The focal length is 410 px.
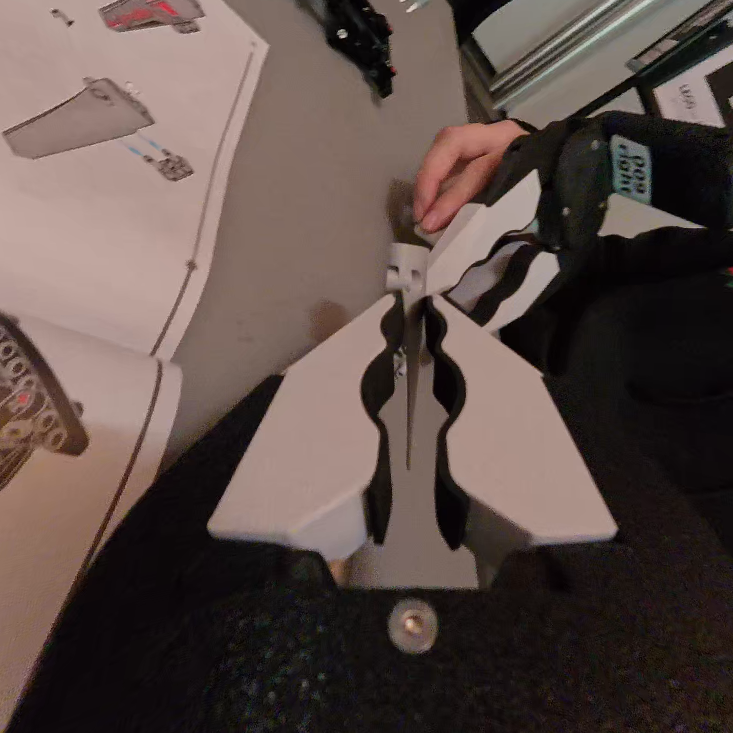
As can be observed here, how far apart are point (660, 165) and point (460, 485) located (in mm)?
229

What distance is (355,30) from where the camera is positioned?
260 mm

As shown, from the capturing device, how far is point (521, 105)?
11.247 feet

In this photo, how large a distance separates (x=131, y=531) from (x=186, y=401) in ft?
0.26

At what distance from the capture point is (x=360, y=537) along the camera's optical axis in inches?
2.94

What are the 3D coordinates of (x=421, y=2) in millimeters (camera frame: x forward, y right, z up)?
(268, 40, 253)

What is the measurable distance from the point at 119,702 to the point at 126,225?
0.12m

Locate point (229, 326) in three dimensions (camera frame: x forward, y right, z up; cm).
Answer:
(16.2, -5.0, 1.6)

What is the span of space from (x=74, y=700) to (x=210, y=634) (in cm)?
1.5

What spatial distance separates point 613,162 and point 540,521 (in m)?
0.26

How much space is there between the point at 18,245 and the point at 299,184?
0.13m

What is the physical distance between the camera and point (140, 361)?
0.399 feet

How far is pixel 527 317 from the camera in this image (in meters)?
0.38

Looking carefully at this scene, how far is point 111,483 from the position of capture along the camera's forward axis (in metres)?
0.11

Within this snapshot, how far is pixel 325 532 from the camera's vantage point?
0.227ft

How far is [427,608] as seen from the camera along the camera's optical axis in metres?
0.05

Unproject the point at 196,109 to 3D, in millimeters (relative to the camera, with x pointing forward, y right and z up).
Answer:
(177, -69, 109)

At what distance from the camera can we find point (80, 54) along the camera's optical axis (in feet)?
0.48
